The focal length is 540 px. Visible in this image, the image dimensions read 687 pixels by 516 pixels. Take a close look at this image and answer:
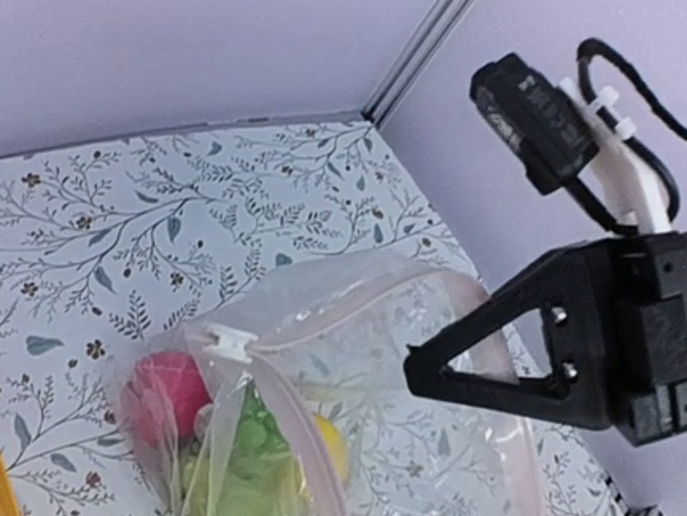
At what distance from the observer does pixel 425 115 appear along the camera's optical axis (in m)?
0.789

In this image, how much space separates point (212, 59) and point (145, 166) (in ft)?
0.462

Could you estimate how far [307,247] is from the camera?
59.3cm

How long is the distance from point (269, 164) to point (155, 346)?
0.282 m

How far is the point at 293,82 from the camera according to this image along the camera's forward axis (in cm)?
68.8

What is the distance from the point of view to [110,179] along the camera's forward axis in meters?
0.517

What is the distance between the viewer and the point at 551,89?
18.4 centimetres

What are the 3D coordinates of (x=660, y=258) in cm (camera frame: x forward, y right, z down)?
(14.5, 9.6, -0.1)

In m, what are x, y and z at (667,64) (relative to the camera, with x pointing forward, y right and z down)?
(0.518, 0.367, -0.225)

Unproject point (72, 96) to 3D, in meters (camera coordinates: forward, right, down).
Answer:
(0.488, -0.273, -0.168)

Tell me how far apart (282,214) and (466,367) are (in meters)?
0.426

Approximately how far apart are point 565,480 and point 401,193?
42.8cm

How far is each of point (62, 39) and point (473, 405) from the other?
0.462 m

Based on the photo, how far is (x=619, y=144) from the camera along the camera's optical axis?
172mm

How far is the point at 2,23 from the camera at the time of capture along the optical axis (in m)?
0.370

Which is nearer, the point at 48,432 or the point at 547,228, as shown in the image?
the point at 48,432

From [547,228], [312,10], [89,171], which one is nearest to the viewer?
[89,171]

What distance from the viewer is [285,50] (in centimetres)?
62.3

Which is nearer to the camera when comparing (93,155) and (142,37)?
(142,37)

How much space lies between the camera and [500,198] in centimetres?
72.7

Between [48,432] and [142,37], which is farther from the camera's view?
[142,37]

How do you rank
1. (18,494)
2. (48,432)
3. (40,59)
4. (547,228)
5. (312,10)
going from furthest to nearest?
(547,228) → (312,10) → (40,59) → (48,432) → (18,494)

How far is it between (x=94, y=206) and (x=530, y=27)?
1.846 feet
